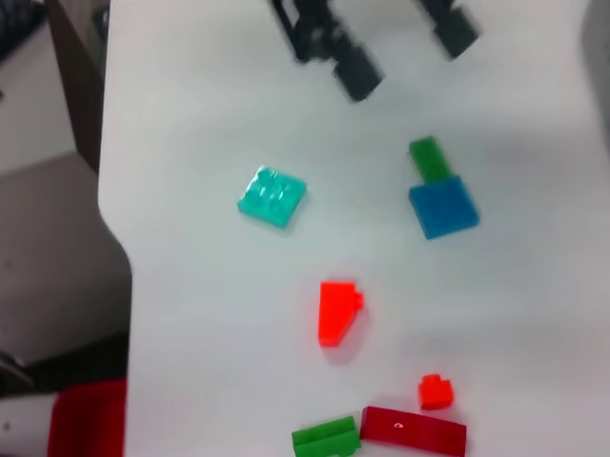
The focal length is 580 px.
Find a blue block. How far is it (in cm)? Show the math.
Position in the image: (445, 209)
Edge pixels: (416, 215), (470, 198)
Size in pixels = √((470 - 416)² + (215 - 198)²) = 57 px
True size ≈ 3.3 cm
Distance from the camera = focal length × true size / size in pixels = 580 × 3.3 / 57 = 33.6 cm
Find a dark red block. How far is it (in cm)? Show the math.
Position in the image: (384, 426)
Edge pixels: (362, 421), (465, 441)
Size in pixels = √((465 - 362)² + (441 - 421)²) = 105 px
True size ≈ 4.9 cm
Distance from the camera = focal length × true size / size in pixels = 580 × 4.9 / 105 = 27.1 cm
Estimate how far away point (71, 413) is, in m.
0.742
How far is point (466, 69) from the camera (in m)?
0.394
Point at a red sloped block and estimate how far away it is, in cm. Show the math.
Position in the image: (339, 297)
Edge pixels: (338, 344), (341, 283)
Size in pixels = √((341 - 338)² + (344 - 283)²) = 61 px
True size ≈ 3.2 cm
Distance from the camera = focal length × true size / size in pixels = 580 × 3.2 / 61 = 30.4 cm
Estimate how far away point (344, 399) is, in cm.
29.8
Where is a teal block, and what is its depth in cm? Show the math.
Position in the image: (272, 197)
Edge pixels: (248, 185), (295, 208)
Size in pixels = √((295 - 248)² + (208 - 185)²) = 52 px
True size ≈ 3.3 cm
Distance from the camera = focal length × true size / size in pixels = 580 × 3.3 / 52 = 36.8 cm
